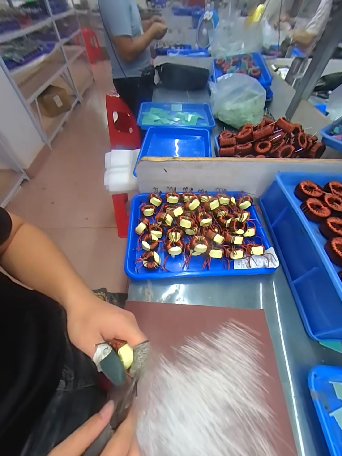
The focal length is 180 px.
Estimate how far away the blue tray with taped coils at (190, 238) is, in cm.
45.7
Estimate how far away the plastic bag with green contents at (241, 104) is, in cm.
74.2
